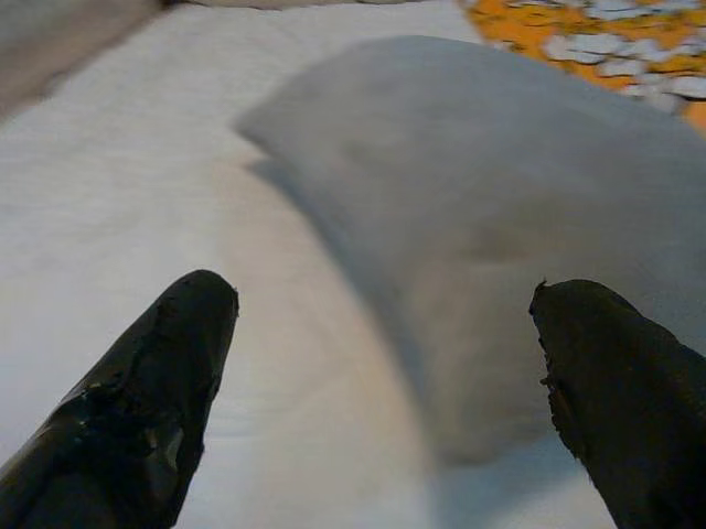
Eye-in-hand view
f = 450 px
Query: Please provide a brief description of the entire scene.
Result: A grey pillow lies on a white fabric surface, with a patterned orange and white material visible in the upper right corner. Two dark gripper fingers extend into the view from the lower left and lower right. The image is somewhat blurred.
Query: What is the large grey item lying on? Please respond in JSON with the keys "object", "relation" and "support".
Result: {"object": "grey pillow", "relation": "on", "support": "white fabric surface"}
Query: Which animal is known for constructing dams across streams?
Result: The beaver.
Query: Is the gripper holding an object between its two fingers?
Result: No, it is not.
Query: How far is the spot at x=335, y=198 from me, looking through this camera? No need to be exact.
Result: 30 cm
